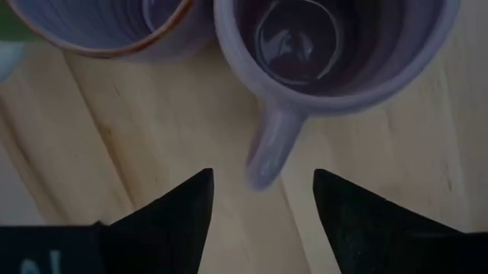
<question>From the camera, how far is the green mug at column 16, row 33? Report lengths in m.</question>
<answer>0.149 metres.</answer>
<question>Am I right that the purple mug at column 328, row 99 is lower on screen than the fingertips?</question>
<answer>No.</answer>
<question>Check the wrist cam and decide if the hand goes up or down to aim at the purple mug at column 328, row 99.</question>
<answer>Up.</answer>
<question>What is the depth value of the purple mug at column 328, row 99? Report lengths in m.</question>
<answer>0.090 metres.</answer>
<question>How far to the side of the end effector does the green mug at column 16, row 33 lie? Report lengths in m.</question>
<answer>Left 0.150 metres.</answer>
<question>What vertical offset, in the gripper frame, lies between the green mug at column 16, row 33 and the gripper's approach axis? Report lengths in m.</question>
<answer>Up 0.065 metres.</answer>
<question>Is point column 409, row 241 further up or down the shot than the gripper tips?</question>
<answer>Down.</answer>
